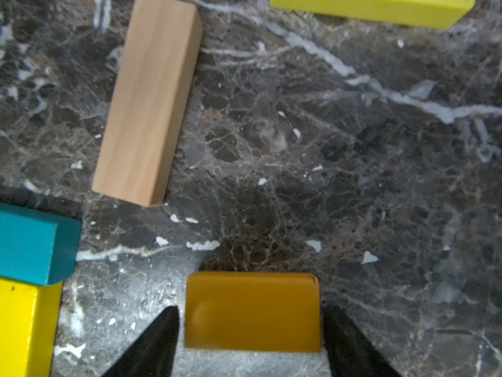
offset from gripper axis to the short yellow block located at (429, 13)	right: 82 millimetres, up: 114 millimetres
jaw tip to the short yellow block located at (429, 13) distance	153 millimetres
